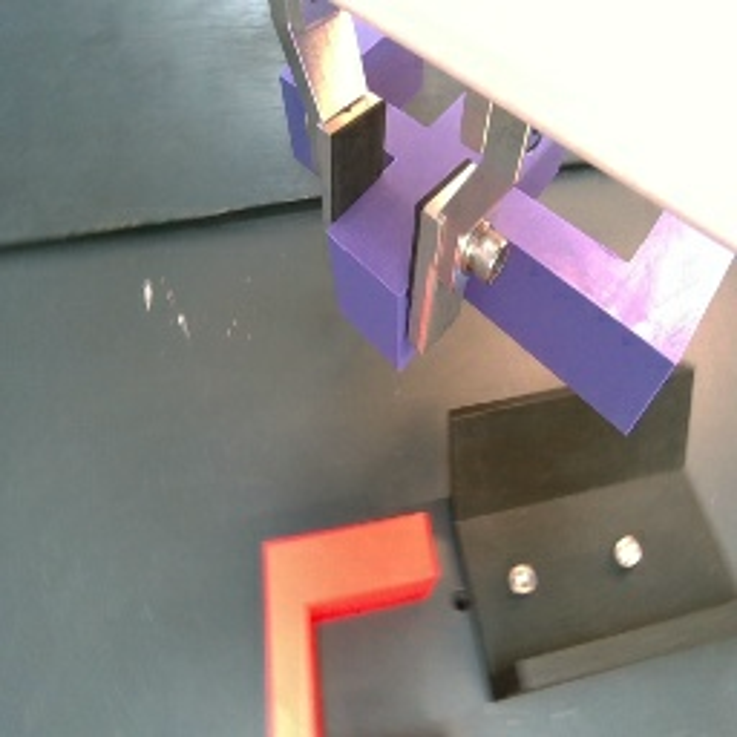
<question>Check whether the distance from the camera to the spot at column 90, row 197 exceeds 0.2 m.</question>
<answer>yep</answer>
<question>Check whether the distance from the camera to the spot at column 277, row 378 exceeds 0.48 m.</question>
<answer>nope</answer>
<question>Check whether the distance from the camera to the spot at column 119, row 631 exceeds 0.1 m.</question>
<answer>yep</answer>
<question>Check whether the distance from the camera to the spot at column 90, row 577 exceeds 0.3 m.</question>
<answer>nope</answer>
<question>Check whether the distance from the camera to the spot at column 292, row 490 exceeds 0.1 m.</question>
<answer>yep</answer>
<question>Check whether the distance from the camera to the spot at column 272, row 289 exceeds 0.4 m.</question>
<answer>nope</answer>
